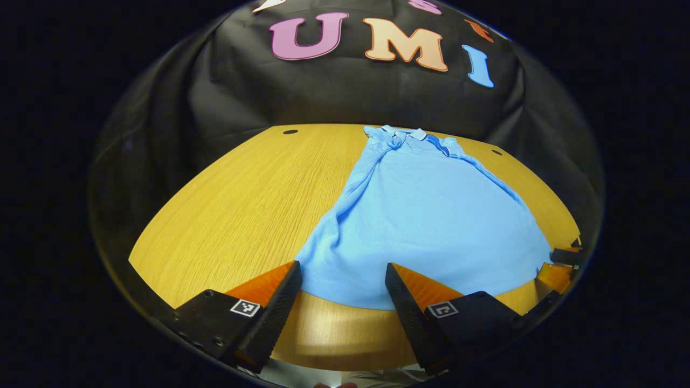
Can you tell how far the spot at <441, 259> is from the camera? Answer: around 15cm
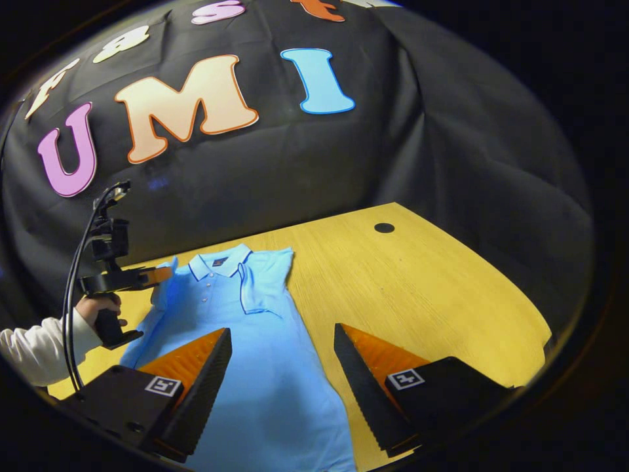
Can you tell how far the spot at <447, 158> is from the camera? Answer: around 65cm
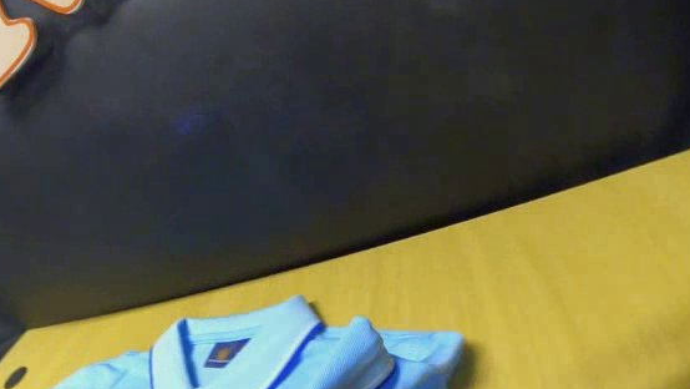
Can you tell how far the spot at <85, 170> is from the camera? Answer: around 32cm
